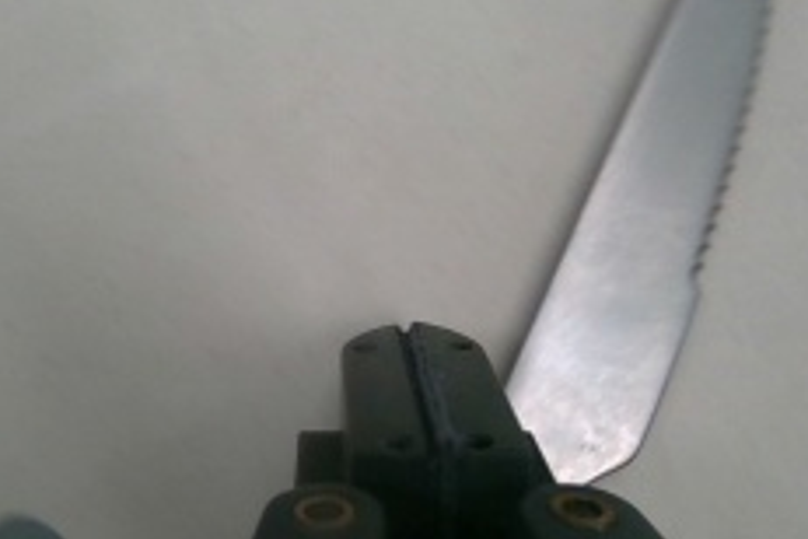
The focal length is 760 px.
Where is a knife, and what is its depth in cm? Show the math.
Location: (648, 260)
Edges: (599, 173), (711, 223)
Apparent size = sqrt((711 - 599)^2 + (223 - 173)^2) = 123 px
Real size: about 1.8 cm
Depth = focal length * real size / apparent size = 760 * 1.8 / 123 = 11.1 cm
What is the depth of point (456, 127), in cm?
11.3
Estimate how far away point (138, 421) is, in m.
0.113
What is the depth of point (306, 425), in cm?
11.1
